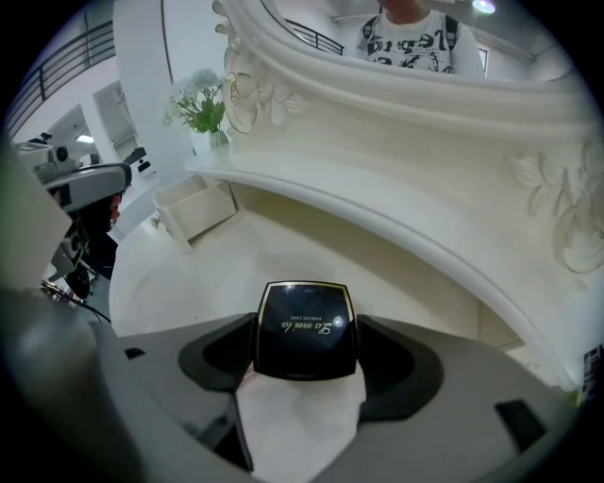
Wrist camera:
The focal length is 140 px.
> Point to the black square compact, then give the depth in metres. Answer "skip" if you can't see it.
x=307, y=328, 0.096 m
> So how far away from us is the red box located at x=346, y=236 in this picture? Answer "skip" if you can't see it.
skip
